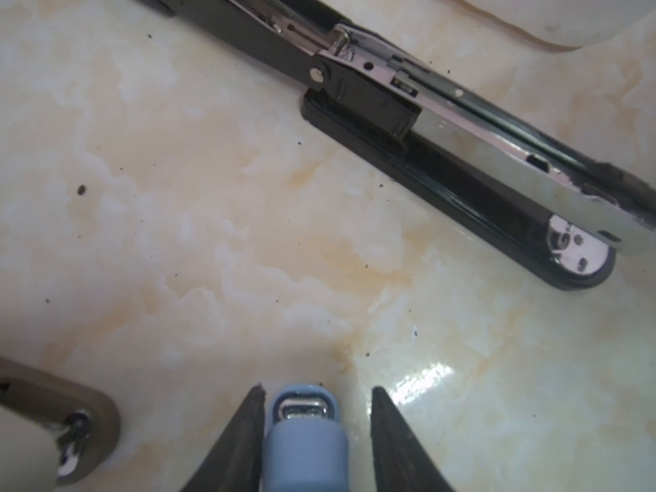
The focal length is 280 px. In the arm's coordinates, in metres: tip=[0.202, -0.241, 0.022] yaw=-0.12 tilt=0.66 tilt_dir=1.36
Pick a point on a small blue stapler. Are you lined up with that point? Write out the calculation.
Small blue stapler: pixel (306, 443)
Going straight down, the gripper lands at: (313, 404)
Gap right in the picture ≈ -0.004 m
Gap up in the picture ≈ -0.003 m
Picture right, in the arm's axes = (cos(yaw), sin(yaw)) = (cos(-0.12), sin(-0.12)) = (0.993, -0.120)
Picture up, in the arm's axes = (-sin(yaw), cos(yaw)) = (0.120, 0.993)
Move = gap right × picture right + gap up × picture up = -0.004 × (0.993, -0.120) + (-0.003) × (0.120, 0.993) = (-0.004, -0.002) m
Goal = tip + move = (0.202, -0.241) + (-0.004, -0.002) = (0.198, -0.243) m
Length of the move = √((-0.004)² + (-0.002)²) = 0.004 m
Lined up (within 0.02 m)? 0.004 < 0.02, so yes
